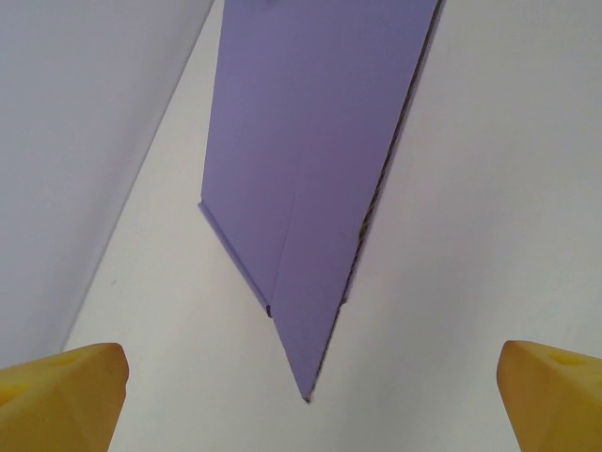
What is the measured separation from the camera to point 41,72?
39.4 cm

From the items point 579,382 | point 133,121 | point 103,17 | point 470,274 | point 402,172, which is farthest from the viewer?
point 133,121

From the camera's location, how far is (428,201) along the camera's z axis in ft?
0.839

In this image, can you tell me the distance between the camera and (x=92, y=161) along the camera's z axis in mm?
462

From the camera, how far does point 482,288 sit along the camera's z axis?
0.221 metres

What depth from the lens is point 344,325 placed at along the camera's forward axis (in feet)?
0.870

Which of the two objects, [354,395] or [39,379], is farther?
[354,395]

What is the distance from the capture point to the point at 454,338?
0.222 m

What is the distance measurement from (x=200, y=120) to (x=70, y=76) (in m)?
0.154

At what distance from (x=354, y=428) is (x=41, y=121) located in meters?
0.442

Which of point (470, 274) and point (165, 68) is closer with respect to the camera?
point (470, 274)

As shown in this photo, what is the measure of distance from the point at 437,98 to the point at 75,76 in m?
0.395

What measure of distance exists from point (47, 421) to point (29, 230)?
1.504ft

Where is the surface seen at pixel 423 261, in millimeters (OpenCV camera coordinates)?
(84, 24, 246)

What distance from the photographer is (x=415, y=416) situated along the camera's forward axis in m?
0.221

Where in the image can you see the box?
(305, 169)

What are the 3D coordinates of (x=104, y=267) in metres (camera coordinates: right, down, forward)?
(-0.240, 0.052, 0.456)

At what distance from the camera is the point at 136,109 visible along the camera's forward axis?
0.482 meters
